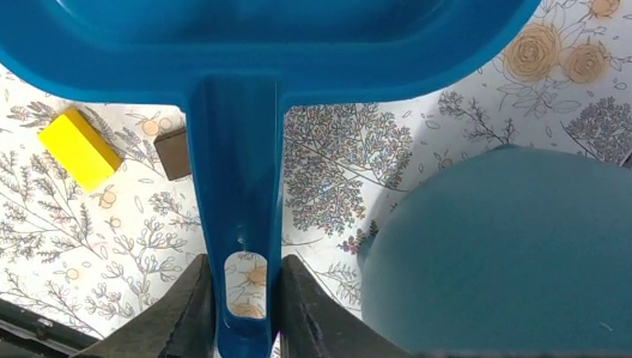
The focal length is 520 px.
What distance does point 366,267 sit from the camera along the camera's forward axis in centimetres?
36.2

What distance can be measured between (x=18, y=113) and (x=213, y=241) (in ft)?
0.930

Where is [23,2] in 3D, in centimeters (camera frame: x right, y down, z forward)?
(-6.4, -3.9, 10.7)

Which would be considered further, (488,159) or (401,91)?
(488,159)

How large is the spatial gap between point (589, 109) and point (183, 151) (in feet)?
0.962

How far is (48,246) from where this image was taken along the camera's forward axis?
36.2 centimetres

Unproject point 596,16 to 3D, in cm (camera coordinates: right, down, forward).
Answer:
(18.9, -11.0, 38.2)

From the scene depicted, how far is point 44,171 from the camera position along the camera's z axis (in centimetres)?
34.7

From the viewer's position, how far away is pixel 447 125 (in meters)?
0.387

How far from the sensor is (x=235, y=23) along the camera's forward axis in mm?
119

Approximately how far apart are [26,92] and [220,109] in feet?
0.927

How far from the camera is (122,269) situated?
1.240 ft

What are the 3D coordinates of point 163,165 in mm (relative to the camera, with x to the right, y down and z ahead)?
(-105, -9, 347)

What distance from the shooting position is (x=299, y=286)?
115mm

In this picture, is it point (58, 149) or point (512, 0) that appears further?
point (58, 149)

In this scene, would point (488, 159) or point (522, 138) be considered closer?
point (488, 159)

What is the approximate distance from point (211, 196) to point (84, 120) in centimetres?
25.8

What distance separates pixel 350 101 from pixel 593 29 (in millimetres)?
341

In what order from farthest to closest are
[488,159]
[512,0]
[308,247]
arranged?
[308,247]
[488,159]
[512,0]

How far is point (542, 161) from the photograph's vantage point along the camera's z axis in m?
0.324

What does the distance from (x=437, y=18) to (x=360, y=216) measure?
0.287 meters

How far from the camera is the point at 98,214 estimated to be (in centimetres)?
36.2

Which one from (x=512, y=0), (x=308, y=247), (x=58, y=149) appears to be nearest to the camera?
(x=512, y=0)
